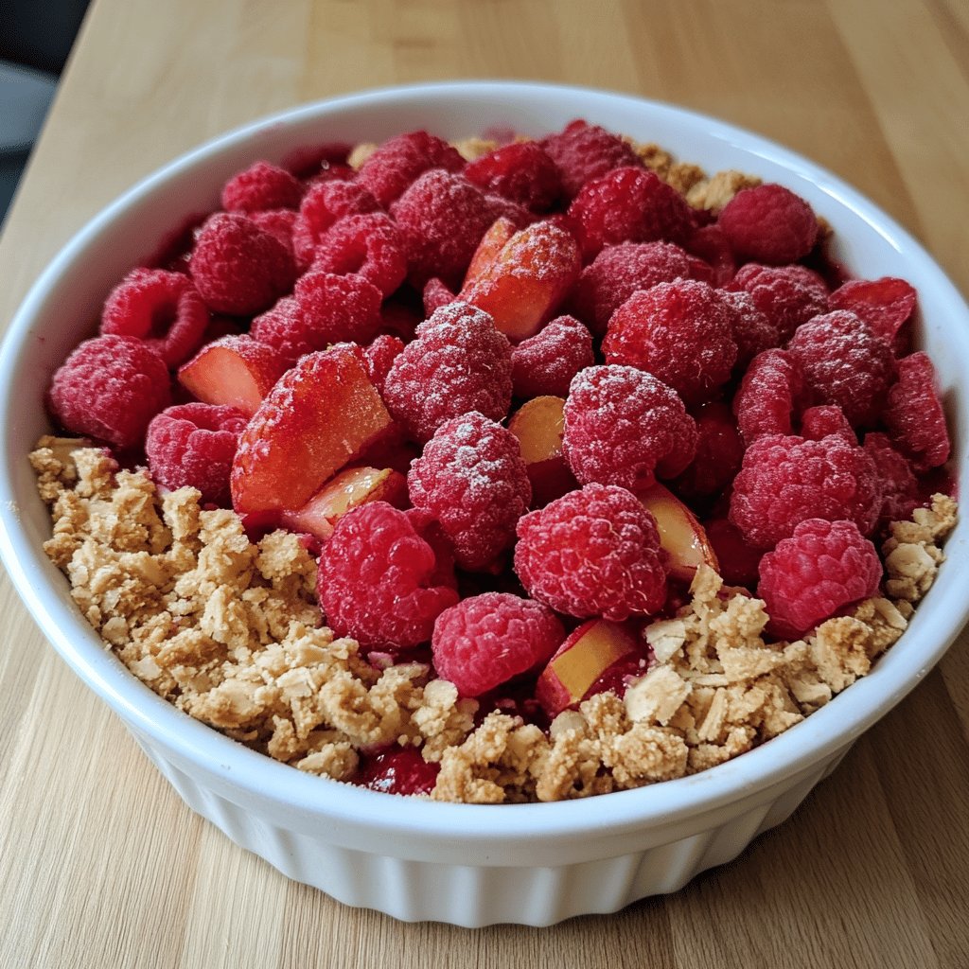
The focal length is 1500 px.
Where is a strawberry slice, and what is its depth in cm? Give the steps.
Pixel: (307, 432)
Endpoints: (237, 510), (362, 364)
Size in pixels = √((362 - 237)² + (510 - 364)²) = 192 px
Actual size ≈ 3.3 cm
Depth = focal length × actual size / size in pixels = 1500 × 3.3 / 192 = 25.8 cm
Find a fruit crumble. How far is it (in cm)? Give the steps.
Pixel: (499, 467)
Endpoints: (38, 474), (946, 453)
Size in pixels = √((946 - 38)² + (474 - 453)²) = 908 px
Actual size ≈ 15.9 cm
Depth = focal length × actual size / size in pixels = 1500 × 15.9 / 908 = 26.3 cm
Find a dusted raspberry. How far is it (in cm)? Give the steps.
Pixel: (473, 486)
Endpoints: (461, 414), (484, 566)
Size in pixels = √((484 - 461)² + (566 - 414)²) = 154 px
Actual size ≈ 2.6 cm
Depth = focal length × actual size / size in pixels = 1500 × 2.6 / 154 = 25.3 cm
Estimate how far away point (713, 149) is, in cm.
34.6
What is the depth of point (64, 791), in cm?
27.5
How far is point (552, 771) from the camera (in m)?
0.230
